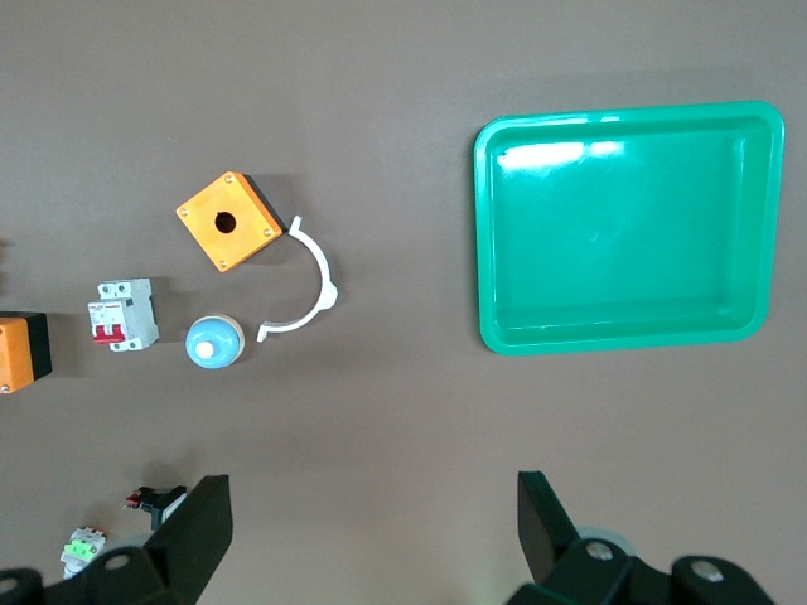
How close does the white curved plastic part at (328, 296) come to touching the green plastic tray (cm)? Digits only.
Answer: 16.0
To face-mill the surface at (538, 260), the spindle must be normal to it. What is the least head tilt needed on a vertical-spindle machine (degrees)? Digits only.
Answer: 0
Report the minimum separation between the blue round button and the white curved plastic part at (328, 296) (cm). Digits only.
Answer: 1.6
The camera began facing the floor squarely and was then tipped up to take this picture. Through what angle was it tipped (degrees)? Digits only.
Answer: 12
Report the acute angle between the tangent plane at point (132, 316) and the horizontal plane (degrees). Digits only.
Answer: 87
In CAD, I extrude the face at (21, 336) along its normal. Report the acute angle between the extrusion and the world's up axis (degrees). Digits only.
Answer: 89
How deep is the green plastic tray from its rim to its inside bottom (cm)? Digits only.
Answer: 2.4
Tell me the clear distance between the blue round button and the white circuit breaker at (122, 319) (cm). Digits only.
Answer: 3.9
